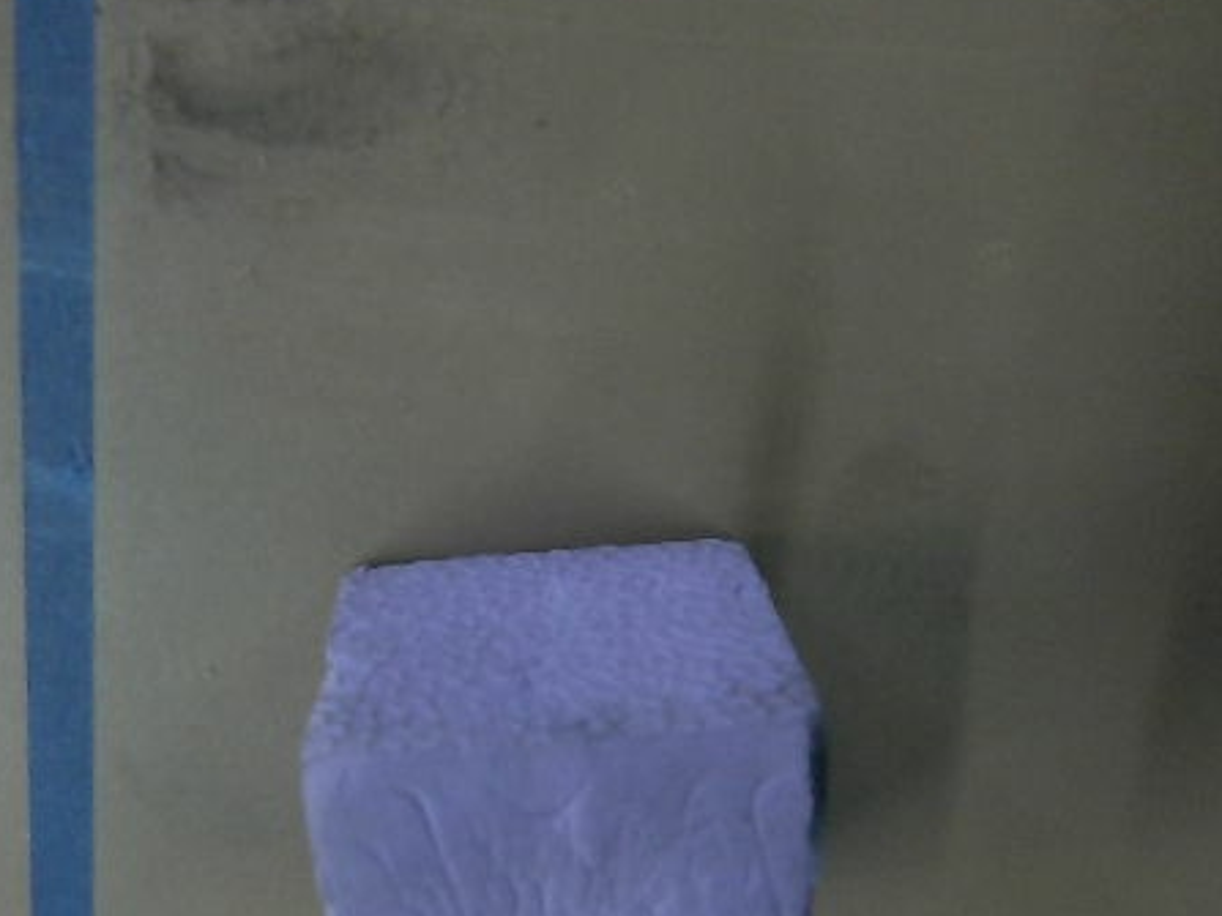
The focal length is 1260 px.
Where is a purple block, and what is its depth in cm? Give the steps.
Pixel: (559, 739)
Edges: (319, 882), (810, 844)
Span in pixels = √((810 − 319)² + (882 − 844)²) = 492 px
True span ≈ 5.5 cm
Distance = focal length × true span ÷ span in pixels = 1260 × 5.5 ÷ 492 = 14.1 cm
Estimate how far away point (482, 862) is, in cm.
14.0
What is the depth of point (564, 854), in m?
0.140
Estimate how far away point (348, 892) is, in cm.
14.0
